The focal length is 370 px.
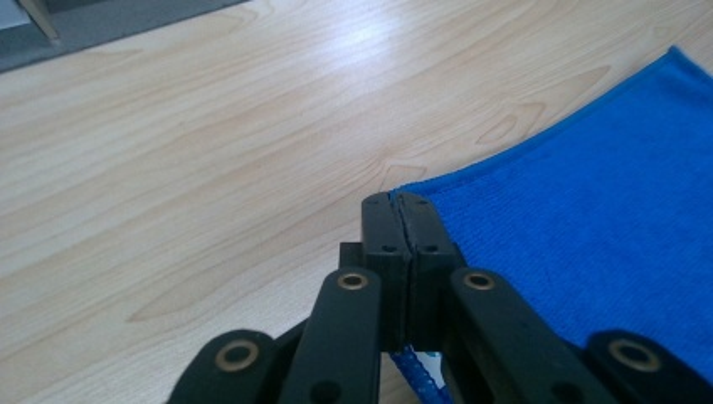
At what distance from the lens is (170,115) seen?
0.21m

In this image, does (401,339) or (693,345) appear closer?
(401,339)

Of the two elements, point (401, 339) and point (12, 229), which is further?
point (12, 229)

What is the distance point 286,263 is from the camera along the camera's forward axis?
16.9 centimetres

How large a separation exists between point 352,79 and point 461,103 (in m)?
0.07

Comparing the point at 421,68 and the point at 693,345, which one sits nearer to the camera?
the point at 693,345

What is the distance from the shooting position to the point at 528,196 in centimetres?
19.4

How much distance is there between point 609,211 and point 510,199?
0.173 feet

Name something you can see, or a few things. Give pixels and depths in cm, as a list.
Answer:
- blue fabric [589, 219]: 18.9 cm

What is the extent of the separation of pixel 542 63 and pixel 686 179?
113 millimetres

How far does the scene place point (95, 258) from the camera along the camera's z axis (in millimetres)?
164

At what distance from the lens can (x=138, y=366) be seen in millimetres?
144

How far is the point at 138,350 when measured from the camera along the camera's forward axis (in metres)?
0.15

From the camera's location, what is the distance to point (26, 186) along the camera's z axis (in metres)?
0.18

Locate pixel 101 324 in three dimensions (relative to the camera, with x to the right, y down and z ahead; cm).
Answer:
(-10.6, 5.1, 15.1)

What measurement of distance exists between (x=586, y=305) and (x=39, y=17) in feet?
4.63

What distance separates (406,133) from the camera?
213mm

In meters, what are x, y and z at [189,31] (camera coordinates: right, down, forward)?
(-0.115, -0.117, 0.248)
